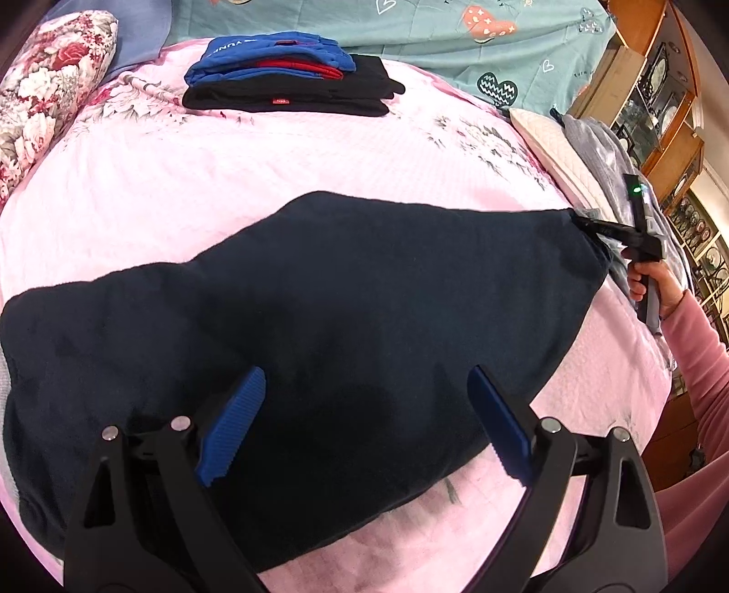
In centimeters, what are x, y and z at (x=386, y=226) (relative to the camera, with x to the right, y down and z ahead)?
(1.3, -3.9, 16.7)

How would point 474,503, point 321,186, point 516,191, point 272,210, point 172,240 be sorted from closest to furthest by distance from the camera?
point 474,503
point 172,240
point 272,210
point 321,186
point 516,191

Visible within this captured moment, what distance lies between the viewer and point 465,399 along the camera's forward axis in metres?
0.123

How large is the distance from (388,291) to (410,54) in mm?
646

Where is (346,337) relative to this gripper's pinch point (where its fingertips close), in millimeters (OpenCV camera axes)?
(-7, -14, -7)

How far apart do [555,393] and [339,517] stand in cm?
17.6

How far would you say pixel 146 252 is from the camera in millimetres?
146

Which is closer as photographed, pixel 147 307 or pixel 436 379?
pixel 147 307

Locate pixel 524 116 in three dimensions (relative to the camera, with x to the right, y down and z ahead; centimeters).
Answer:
(43.3, -47.1, 55.9)

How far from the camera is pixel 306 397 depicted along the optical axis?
0.105m

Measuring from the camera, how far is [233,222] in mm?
182

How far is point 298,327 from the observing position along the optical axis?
0.387 ft

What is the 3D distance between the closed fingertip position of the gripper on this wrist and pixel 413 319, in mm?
33

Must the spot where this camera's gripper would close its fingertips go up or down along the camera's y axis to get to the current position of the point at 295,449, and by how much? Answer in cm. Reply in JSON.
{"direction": "down", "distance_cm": 2.5}

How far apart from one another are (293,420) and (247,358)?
0.031 meters

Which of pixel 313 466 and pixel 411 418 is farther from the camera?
pixel 411 418

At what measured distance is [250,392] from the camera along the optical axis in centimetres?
8.8

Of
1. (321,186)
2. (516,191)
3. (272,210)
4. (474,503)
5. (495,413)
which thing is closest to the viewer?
(495,413)

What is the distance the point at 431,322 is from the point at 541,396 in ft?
0.363

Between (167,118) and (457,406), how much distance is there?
15.30 inches

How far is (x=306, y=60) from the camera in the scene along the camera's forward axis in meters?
0.273

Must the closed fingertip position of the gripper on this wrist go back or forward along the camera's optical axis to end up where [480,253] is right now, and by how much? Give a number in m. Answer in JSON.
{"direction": "forward", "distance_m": 0.059}

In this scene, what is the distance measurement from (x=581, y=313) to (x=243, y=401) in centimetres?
26.7

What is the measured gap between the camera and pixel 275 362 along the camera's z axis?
10.9 centimetres

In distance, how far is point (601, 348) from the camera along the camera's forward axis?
0.216 metres

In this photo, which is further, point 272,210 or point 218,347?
point 272,210

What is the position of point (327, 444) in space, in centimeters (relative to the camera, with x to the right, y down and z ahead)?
(-1.4, 6.0, 9.7)
